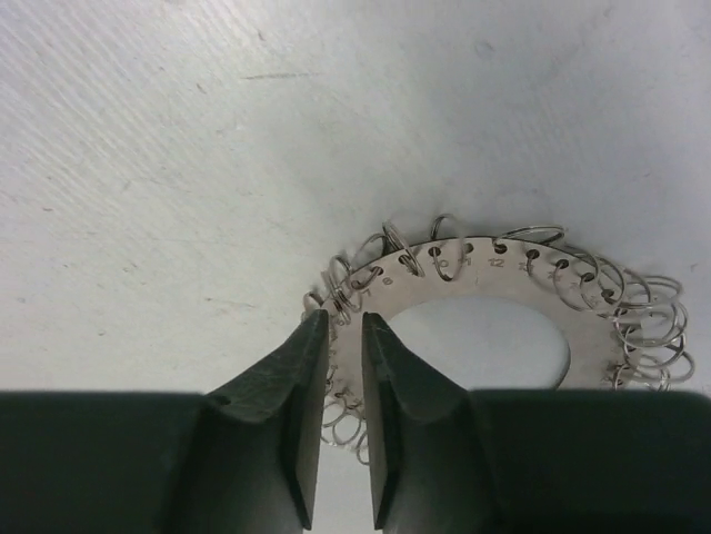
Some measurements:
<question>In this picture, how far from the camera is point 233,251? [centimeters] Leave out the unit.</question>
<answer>17.3</answer>
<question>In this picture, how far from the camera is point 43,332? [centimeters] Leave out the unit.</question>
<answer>22.2</answer>
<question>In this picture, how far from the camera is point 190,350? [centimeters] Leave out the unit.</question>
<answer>21.8</answer>
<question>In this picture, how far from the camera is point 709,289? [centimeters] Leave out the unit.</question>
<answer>15.8</answer>
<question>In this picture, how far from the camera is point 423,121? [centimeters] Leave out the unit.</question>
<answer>13.2</answer>
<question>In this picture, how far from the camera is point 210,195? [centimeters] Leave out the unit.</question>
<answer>15.8</answer>
